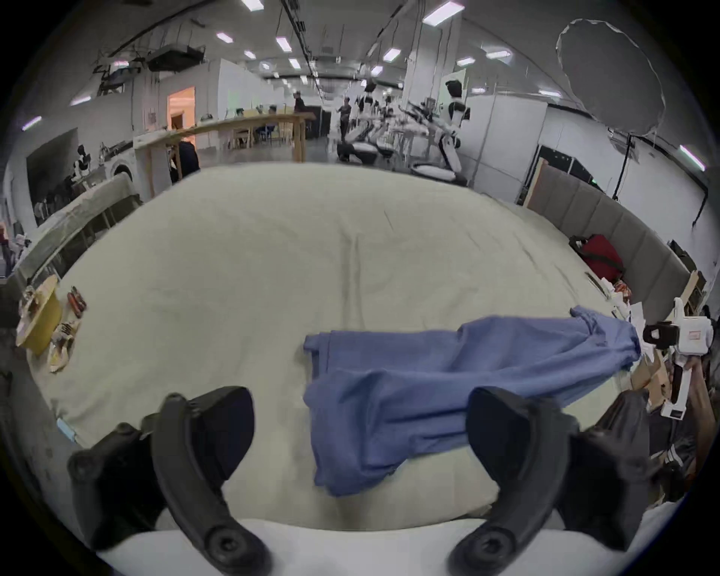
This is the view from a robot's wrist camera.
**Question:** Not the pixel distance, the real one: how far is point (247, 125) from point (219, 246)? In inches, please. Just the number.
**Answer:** 64.7

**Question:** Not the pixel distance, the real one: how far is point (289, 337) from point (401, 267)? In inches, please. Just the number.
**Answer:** 7.8

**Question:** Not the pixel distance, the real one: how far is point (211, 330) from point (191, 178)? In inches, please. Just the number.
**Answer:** 39.2

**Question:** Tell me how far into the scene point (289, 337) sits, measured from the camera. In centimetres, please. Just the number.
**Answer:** 20.6

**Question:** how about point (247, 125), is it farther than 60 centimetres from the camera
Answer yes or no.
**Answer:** Yes.

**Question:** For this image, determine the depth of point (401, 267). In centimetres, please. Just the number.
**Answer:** 32.2

